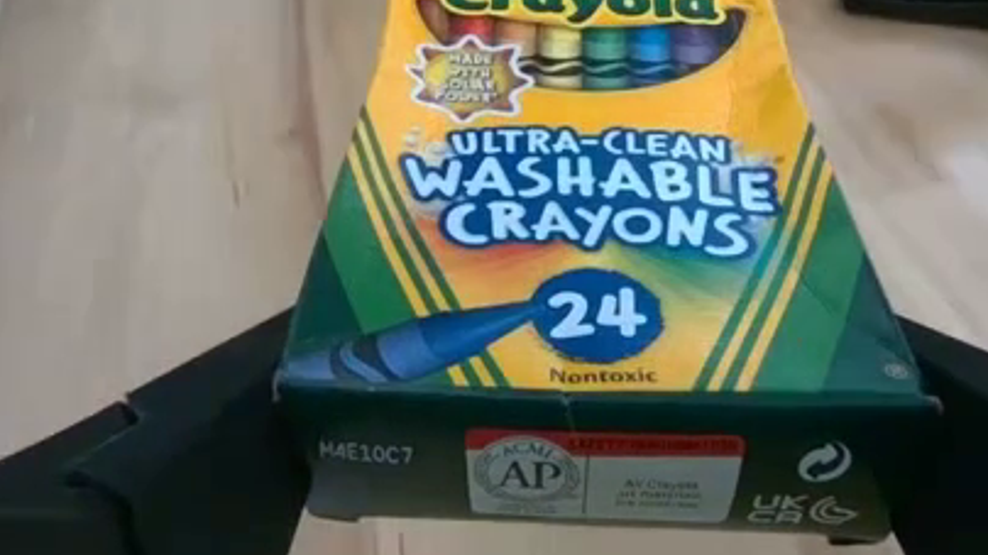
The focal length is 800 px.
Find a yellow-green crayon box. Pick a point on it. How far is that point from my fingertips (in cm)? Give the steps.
Where the fingertips would meet: at (594, 334), depth ~ 10.9 cm
Yellow-green crayon box: at (597, 348), depth ~ 8.0 cm
Forward = object depth - fingertip depth = 8.0 - 10.9 = -2.9 cm
Right of the fingertips ~ -0.2 cm
Down from the fingertips ~ -0.4 cm
Distance = sqrt(forward**2 + right**2 + down**2) = sqrt((-2.9)**2 + (-0.2)**2 + (-0.4)**2) = 2.9 cm
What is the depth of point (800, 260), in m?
0.088
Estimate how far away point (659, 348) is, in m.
0.080
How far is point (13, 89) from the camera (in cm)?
32.3
